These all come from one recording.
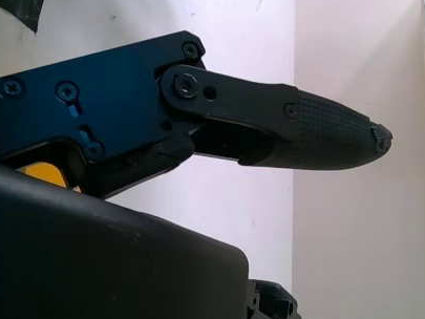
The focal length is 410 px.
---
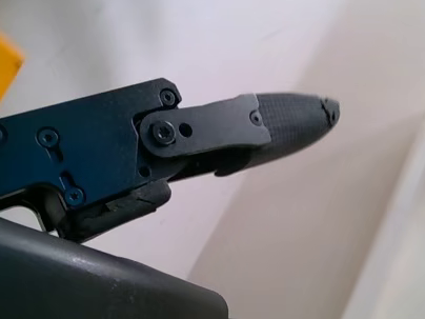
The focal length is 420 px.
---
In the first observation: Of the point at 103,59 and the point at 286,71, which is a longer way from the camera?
the point at 286,71
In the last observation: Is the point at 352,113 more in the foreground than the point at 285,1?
no
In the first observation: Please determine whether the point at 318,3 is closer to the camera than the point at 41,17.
no
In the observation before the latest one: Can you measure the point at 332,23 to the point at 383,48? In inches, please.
4.5 inches
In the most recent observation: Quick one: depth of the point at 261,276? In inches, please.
29.1 inches
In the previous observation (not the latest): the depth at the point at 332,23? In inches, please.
32.8 inches
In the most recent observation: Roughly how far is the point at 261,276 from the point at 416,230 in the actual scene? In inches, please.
11.8 inches
